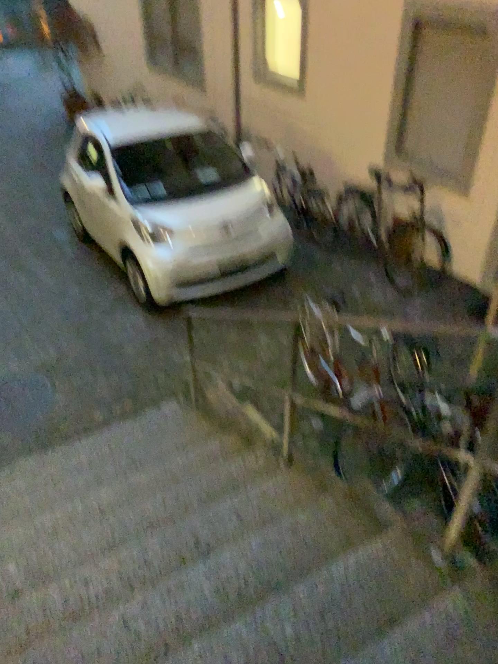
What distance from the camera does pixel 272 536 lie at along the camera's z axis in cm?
218

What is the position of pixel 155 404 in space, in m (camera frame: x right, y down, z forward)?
(-0.75, 0.64, 4.42)

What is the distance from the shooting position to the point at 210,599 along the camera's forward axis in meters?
1.90

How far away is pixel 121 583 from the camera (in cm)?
217

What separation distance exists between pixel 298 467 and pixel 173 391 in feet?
4.42

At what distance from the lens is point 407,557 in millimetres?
1829

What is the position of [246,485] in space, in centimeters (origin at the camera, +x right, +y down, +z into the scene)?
(-1, 81, 275)

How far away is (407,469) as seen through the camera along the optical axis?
12.0ft

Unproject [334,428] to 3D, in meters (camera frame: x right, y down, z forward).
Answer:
(0.64, 0.76, 4.05)

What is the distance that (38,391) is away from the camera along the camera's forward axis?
183 inches

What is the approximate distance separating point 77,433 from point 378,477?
2.26 metres

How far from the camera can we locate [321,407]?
14.1 ft

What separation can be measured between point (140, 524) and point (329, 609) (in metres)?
1.23

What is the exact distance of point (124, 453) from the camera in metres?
3.64

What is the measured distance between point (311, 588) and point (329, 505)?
0.65m

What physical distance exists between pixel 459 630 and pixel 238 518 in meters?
1.13

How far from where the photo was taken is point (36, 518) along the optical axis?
2.98 metres
